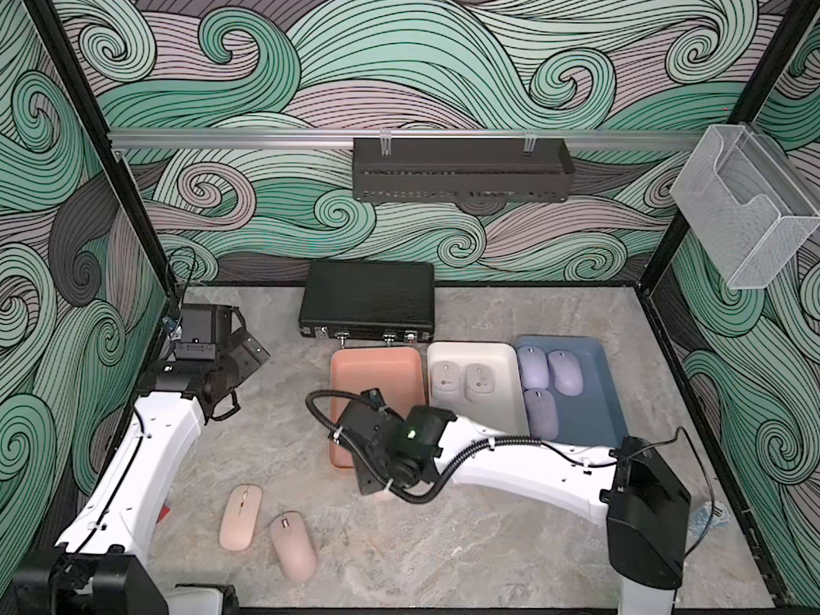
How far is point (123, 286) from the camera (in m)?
1.077
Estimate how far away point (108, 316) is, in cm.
102.0
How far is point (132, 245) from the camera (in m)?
1.117
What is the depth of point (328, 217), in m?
1.145
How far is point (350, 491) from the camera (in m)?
0.906
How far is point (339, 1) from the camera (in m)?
0.812
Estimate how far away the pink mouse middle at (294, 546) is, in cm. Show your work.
Edges: (282, 510), (306, 583)
Real size: about 11.9 cm
Apparent size = sqrt((306 - 282)^2 + (583 - 510)^2) = 77 px
Focal length: about 500 px
Depth = focal length * real size / apparent size = 500 * 11.9 / 77 = 77.3 cm
